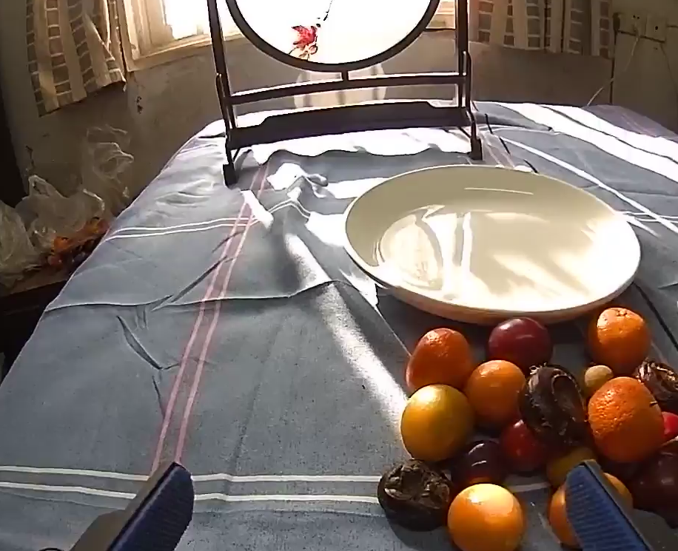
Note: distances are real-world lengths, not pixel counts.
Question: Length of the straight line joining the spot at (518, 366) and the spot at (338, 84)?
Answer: The actual distance between the spot at (518, 366) and the spot at (338, 84) is close to 19.7 inches.

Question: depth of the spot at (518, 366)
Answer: The photo places the spot at (518, 366) at a depth of 9.7 inches.

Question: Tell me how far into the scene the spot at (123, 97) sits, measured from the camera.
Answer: The camera depth at the spot at (123, 97) is 47.6 inches.

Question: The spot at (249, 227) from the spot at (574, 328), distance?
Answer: distance from the spot at (249, 227) to the spot at (574, 328) is roughly 12.9 inches

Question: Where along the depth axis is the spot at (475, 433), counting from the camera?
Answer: The spot at (475, 433) lies at roughly 9.0 inches from the camera.

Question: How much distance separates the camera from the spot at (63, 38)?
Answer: The depth of the spot at (63, 38) is 37.8 inches.

